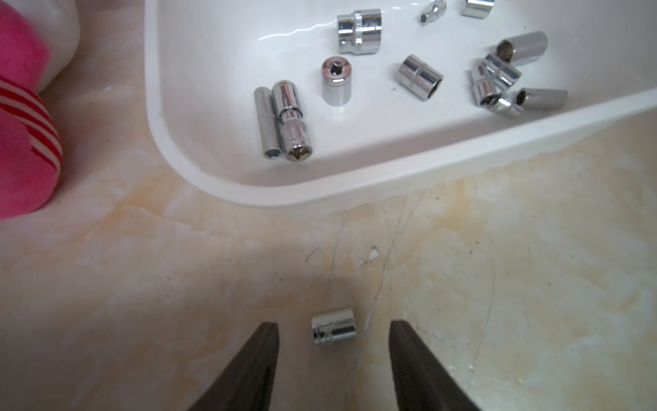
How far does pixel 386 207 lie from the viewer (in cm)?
14.0

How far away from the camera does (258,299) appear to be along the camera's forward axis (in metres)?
0.12

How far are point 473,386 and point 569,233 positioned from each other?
0.323 feet

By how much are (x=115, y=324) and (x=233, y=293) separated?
6.3cm

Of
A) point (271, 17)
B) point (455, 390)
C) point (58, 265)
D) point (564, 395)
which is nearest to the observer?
point (455, 390)

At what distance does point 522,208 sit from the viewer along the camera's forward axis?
0.14 meters

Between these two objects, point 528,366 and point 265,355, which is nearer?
point 265,355

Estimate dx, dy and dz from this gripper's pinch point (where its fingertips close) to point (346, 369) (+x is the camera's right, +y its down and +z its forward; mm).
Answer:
(7, 27, 19)

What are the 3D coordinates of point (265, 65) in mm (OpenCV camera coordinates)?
(-49, -95, 170)

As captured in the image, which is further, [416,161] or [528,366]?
[528,366]

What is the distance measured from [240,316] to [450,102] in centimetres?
18.3

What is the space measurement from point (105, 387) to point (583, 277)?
0.25 meters

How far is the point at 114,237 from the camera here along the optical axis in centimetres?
13.6

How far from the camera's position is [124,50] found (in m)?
0.18

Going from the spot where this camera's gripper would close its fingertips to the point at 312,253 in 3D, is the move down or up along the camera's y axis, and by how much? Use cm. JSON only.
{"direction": "up", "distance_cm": 2.3}

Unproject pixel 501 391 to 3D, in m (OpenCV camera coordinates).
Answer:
(0.081, 0.085, 0.110)

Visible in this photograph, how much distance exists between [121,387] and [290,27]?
22.7 centimetres

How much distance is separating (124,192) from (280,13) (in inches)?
6.04

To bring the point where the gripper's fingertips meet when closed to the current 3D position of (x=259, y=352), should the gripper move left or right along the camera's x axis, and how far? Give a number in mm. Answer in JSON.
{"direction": "left", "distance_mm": 24}

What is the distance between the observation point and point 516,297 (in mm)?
123

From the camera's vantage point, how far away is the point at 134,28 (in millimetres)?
189

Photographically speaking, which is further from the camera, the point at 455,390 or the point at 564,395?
the point at 564,395

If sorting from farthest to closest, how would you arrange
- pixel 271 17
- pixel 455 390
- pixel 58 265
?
pixel 271 17 → pixel 58 265 → pixel 455 390

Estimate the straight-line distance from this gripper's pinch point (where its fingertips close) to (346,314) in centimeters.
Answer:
1.8

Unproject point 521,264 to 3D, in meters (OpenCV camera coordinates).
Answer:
(0.105, 0.032, 0.128)

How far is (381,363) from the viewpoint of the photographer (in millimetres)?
115

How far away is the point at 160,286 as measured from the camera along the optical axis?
12.8 cm
